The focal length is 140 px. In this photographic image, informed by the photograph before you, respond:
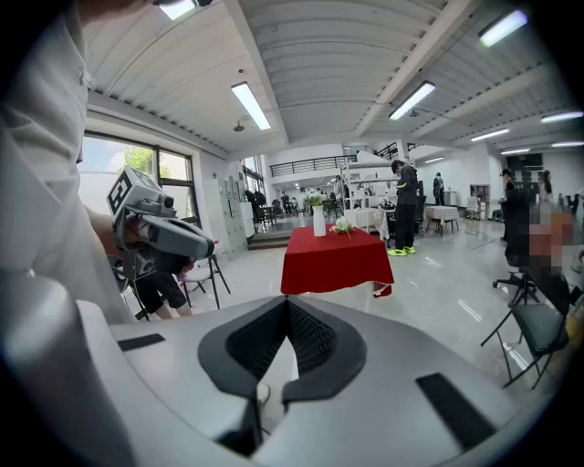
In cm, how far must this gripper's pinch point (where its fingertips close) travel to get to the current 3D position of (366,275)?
83.3

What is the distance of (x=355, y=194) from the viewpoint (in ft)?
10.259

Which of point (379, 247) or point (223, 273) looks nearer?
point (379, 247)

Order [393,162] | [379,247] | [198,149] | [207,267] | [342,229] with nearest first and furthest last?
1. [379,247]
2. [342,229]
3. [207,267]
4. [393,162]
5. [198,149]

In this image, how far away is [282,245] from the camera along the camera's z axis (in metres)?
3.525

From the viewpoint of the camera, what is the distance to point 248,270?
7.985ft

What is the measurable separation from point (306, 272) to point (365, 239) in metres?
0.449

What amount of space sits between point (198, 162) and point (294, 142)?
2.518 m

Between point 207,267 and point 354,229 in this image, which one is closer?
point 354,229

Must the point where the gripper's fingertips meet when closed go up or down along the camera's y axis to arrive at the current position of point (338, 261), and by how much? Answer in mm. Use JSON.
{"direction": "down", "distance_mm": 131}

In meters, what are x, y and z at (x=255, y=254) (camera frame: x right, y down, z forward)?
(-0.815, 0.587, 3.248)

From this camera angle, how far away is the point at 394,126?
8.685 ft

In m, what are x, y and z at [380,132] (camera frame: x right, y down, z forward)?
(2.614, -2.785, 3.044)

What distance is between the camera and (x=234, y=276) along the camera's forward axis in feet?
7.274

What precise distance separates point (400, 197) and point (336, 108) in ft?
7.015

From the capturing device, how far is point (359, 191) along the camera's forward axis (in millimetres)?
3076

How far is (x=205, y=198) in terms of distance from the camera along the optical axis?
2.800m

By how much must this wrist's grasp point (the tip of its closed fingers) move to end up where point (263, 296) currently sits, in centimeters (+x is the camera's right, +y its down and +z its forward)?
(-33.4, 81.3, 155.1)

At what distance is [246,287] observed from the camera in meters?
1.880

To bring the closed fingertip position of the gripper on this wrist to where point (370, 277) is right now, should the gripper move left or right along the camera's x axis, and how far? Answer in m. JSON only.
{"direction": "right", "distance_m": 0.504}

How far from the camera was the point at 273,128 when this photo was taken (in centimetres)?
282.7

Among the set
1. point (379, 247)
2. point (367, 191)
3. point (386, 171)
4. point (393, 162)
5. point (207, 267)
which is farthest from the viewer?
point (386, 171)

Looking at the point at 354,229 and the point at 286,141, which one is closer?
the point at 354,229

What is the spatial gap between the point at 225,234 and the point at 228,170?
2279mm

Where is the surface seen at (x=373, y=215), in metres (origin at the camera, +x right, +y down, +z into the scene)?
(1.562, -0.261, 2.334)

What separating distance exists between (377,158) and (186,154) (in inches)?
302.42

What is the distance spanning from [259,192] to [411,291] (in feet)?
14.649
